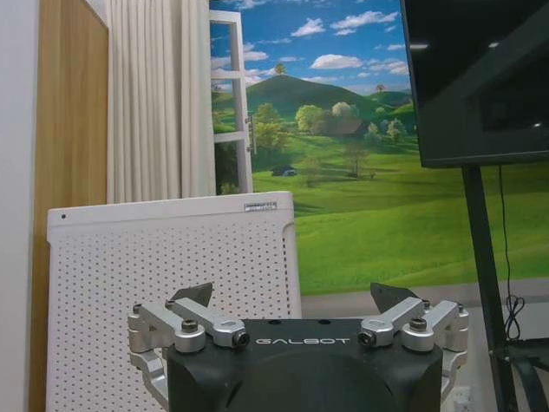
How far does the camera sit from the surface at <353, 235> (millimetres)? 1235 mm
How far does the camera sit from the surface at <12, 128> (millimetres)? 829 mm
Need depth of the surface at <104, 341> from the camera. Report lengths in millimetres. 714 mm
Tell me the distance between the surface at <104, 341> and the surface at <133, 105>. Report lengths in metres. 0.814 m
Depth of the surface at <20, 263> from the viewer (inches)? 30.6 in
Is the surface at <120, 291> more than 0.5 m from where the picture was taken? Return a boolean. True
